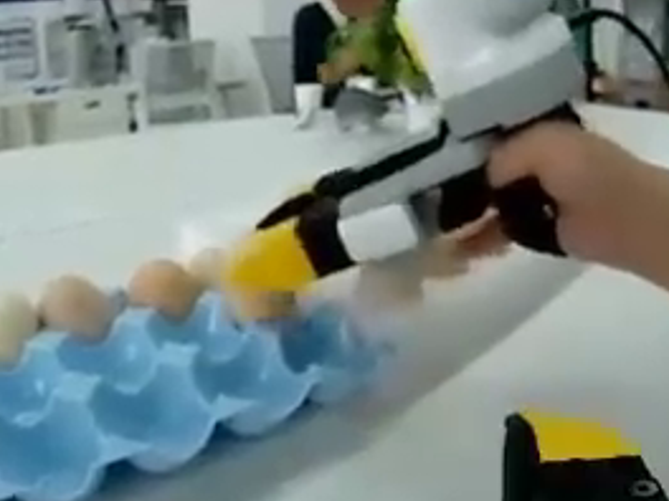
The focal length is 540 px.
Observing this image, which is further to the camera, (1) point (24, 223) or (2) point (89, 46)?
(2) point (89, 46)

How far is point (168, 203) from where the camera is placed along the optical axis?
24.49 inches

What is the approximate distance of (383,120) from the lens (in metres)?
1.262

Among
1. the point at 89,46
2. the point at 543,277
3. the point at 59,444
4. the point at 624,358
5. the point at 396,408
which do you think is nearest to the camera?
the point at 59,444

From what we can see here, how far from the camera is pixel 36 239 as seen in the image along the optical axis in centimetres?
49.3

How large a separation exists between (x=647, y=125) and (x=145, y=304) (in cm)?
150.8

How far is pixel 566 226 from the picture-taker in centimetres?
23.5

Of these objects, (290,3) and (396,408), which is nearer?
(396,408)

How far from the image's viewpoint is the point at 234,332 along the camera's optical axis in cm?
27.5

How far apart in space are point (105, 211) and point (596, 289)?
0.525m

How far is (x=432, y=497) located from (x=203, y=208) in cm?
46.7

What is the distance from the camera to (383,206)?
24.8 centimetres

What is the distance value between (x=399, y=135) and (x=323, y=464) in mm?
945

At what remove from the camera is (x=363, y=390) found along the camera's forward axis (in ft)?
0.946

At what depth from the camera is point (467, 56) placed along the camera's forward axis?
222 mm

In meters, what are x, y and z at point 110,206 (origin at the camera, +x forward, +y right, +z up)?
(0.608, -0.269, 0.051)

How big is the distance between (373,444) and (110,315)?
0.496 feet

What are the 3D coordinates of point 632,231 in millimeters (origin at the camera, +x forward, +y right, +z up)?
(217, 136, 3)

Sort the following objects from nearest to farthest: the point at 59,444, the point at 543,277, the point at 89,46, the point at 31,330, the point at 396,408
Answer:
1. the point at 59,444
2. the point at 31,330
3. the point at 396,408
4. the point at 543,277
5. the point at 89,46

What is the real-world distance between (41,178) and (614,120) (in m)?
1.494

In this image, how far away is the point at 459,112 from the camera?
23.3cm

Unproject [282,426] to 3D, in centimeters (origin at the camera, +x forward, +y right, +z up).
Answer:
(25.8, -2.2, -8.7)

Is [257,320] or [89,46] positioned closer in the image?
[257,320]
